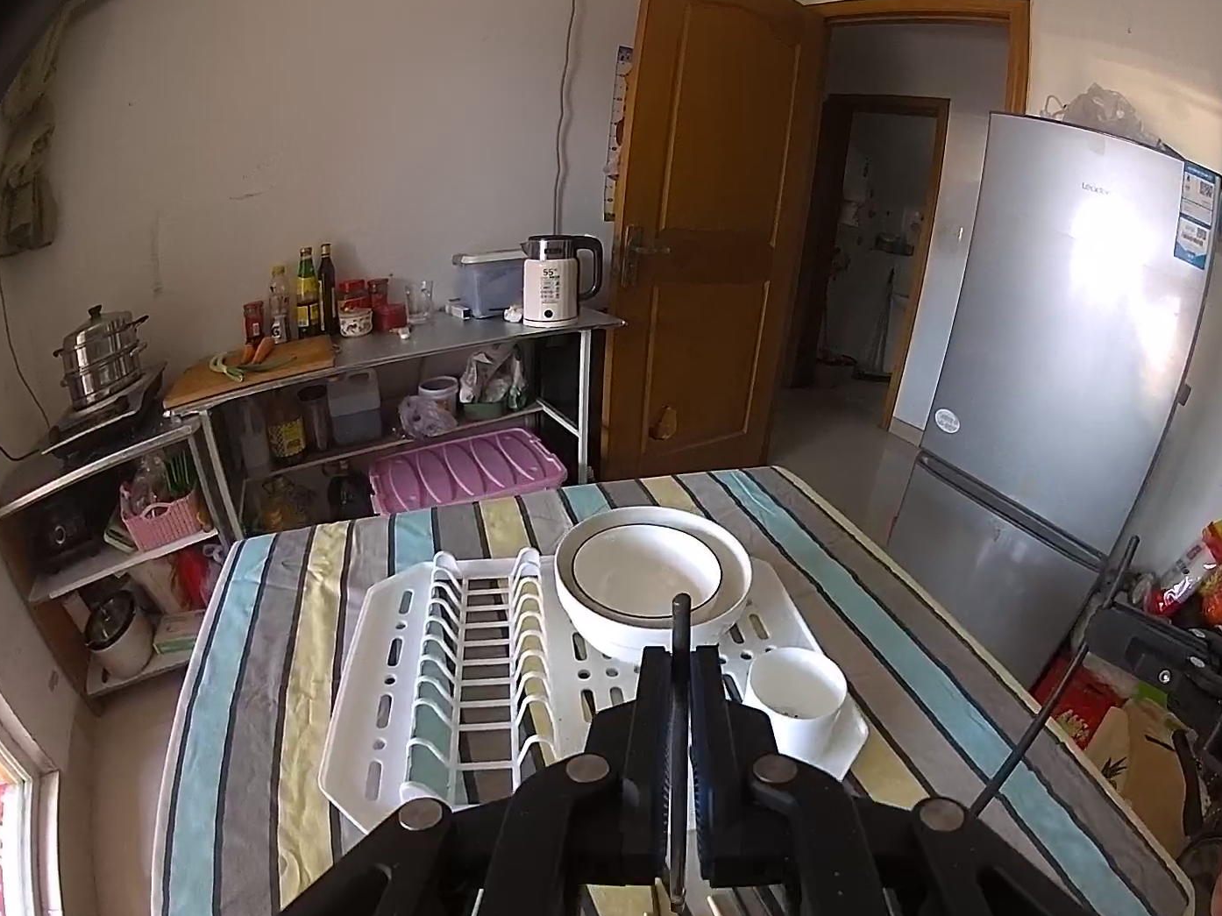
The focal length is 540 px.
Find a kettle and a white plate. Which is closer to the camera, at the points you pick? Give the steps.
Kettle: at (556, 290), depth ~ 123.9 cm
White plate: at (634, 567), depth ~ 45.4 cm
Depths: 45.4 < 123.9
Closer to the camera: white plate
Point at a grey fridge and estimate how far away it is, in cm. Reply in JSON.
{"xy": [1086, 274], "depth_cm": 67.7}
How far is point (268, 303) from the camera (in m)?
1.083
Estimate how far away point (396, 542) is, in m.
0.524
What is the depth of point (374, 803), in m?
0.275
